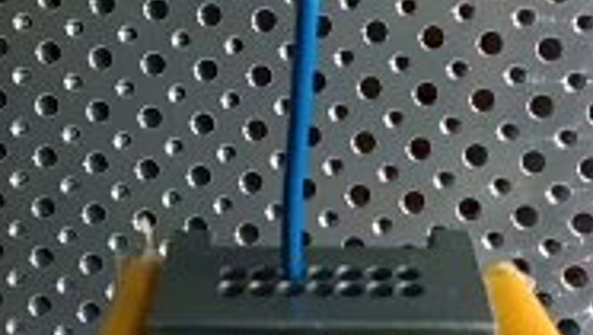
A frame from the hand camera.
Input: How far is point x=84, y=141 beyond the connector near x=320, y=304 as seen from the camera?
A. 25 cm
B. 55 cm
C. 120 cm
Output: A. 25 cm
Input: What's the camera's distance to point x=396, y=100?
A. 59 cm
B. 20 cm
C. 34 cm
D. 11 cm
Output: C. 34 cm
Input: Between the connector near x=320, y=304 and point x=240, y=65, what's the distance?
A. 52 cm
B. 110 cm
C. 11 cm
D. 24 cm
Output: D. 24 cm
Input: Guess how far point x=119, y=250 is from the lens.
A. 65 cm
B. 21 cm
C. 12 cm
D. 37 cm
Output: D. 37 cm
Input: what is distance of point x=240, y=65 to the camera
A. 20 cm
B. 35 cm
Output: B. 35 cm
